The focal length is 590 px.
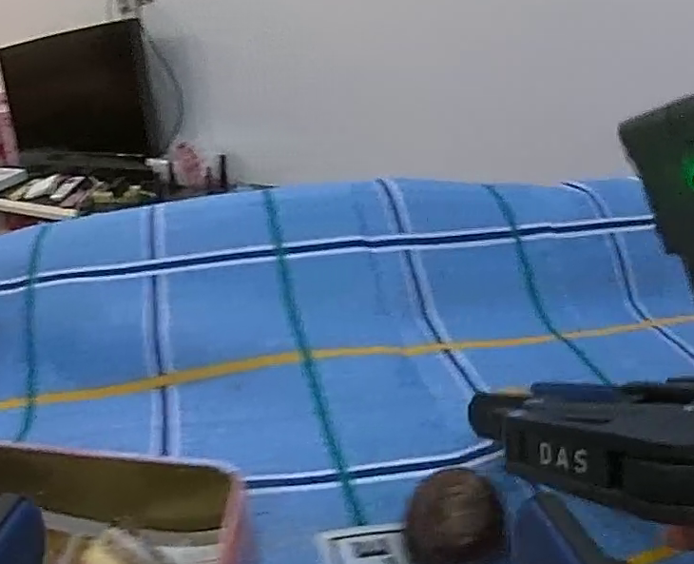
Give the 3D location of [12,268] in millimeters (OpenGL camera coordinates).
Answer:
(-210, 12, -325)

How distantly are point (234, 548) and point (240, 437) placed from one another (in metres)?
0.104

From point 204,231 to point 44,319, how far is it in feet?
0.371

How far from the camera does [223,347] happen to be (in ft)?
1.005

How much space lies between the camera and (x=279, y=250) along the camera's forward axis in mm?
352

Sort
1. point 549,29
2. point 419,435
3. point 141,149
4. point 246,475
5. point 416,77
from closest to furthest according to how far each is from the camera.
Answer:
point 246,475
point 419,435
point 549,29
point 416,77
point 141,149

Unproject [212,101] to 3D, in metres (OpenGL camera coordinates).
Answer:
(-0.389, 0.547, -1.649)

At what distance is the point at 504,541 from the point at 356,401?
110 mm

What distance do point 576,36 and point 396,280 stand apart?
3.556ft

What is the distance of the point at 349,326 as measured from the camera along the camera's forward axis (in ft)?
1.071

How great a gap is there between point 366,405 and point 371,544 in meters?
0.083

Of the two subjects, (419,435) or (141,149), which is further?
(141,149)

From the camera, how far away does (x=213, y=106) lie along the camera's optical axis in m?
1.655

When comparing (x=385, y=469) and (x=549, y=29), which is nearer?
(x=385, y=469)

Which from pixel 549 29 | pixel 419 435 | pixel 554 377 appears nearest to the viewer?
pixel 419 435

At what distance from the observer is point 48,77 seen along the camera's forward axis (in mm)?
1717

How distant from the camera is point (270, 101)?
1.568m

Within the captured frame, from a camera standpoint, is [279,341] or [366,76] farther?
[366,76]

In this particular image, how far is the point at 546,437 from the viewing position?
0.144m

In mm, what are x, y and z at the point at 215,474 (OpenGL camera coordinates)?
(-44, -65, -185)

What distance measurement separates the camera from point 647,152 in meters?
0.130

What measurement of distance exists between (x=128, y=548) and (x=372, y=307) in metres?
0.209

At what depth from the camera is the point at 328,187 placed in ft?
1.271
